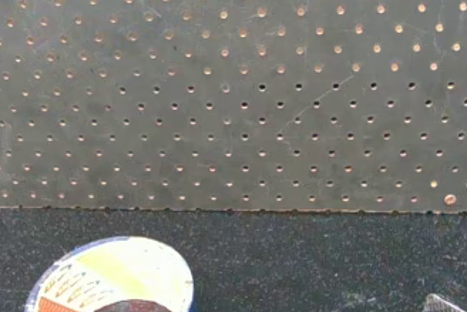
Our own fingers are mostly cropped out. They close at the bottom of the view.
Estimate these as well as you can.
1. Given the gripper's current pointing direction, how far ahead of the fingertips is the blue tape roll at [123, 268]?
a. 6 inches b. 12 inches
a. 6 inches
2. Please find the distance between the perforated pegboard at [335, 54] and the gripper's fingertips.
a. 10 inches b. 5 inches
a. 10 inches
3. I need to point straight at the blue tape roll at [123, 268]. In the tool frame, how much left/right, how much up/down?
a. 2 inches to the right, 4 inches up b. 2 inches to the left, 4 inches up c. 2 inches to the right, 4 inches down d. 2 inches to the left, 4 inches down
d. 2 inches to the left, 4 inches down
